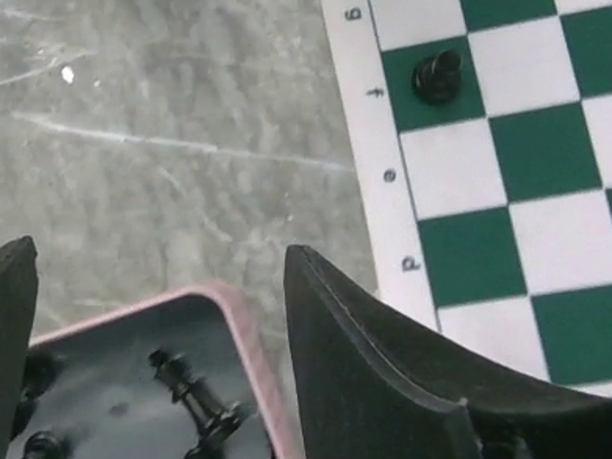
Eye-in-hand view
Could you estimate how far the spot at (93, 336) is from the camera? 11.5 inches
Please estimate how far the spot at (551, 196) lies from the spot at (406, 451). 9.6 inches
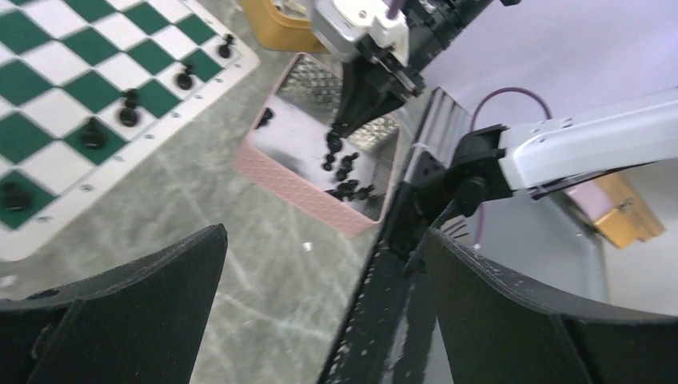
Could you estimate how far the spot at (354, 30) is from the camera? 9.1 inches
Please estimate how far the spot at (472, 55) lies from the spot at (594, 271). 21.6 inches
